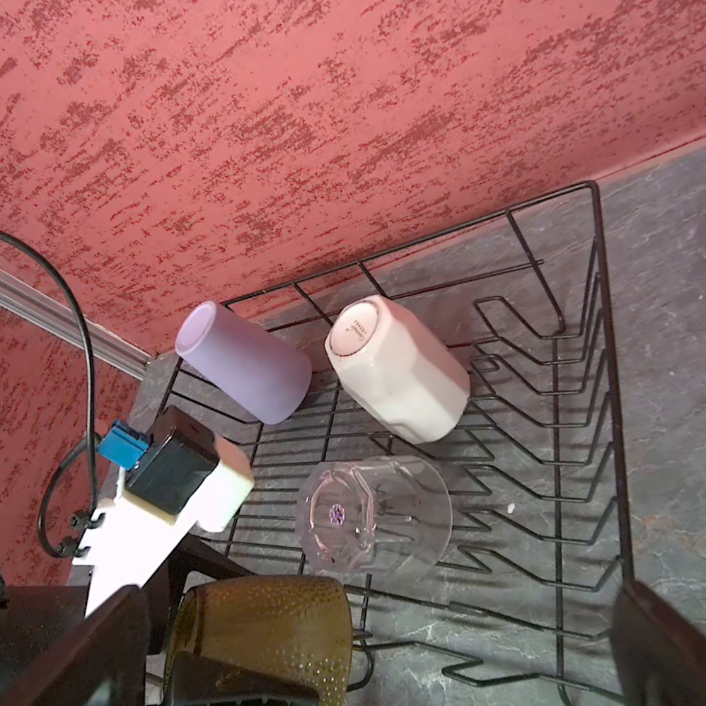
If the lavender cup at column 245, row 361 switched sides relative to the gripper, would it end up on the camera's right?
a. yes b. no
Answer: a
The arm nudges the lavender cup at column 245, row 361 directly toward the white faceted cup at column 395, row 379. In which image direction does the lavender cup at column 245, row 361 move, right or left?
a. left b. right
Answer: b
